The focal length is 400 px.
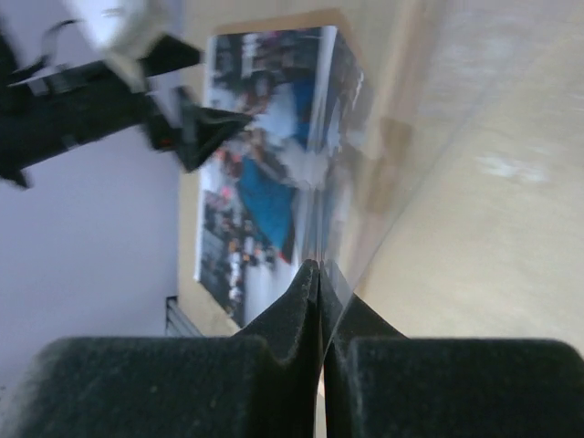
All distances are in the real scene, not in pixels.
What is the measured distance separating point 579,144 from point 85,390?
10.14 inches

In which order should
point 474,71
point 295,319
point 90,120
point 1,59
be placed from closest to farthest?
point 295,319
point 474,71
point 1,59
point 90,120

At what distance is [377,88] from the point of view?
334 millimetres

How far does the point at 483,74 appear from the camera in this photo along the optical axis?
0.836ft

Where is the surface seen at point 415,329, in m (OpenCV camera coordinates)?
(0.102, 0.091, 0.316)

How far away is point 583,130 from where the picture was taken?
0.681ft

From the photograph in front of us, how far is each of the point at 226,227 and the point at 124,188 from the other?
0.264 m

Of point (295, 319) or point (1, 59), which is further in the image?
point (1, 59)

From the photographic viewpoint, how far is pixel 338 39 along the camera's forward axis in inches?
14.57

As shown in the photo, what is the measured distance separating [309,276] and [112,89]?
276mm

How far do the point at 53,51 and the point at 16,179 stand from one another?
0.429 metres

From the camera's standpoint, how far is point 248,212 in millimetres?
537

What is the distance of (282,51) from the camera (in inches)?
17.58

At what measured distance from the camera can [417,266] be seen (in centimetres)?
31.1

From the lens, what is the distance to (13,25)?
617mm

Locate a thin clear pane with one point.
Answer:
(387, 164)

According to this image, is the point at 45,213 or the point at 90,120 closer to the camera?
the point at 90,120

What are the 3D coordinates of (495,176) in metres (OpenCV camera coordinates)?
(0.135, -0.028, 0.252)
